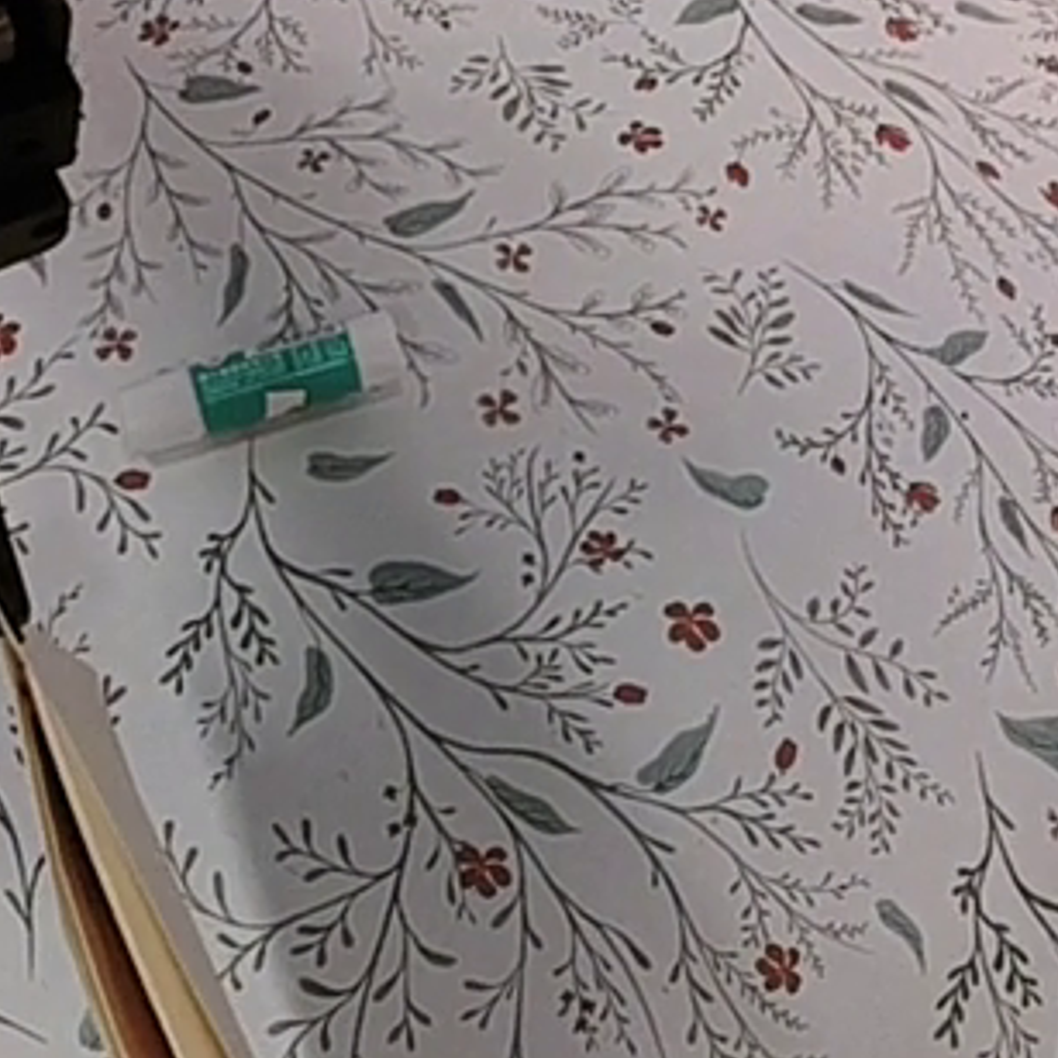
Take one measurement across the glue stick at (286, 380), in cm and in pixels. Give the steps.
True size ≈ 9.2 cm
Opposite edges: (123, 428), (398, 348)
Apparent size = √((398 − 123)² + (428 − 348)²) = 286 px
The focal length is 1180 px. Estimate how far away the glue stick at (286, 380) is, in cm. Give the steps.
Depth = focal length × true size ÷ apparent size = 1180 × 9.2 ÷ 286 = 38.0 cm
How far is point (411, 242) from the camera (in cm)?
40.1
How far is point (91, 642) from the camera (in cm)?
34.3
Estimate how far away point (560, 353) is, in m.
0.383
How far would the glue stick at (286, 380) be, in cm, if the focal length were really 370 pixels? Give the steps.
Depth = focal length × true size ÷ apparent size = 370 × 9.2 ÷ 286 = 11.9 cm
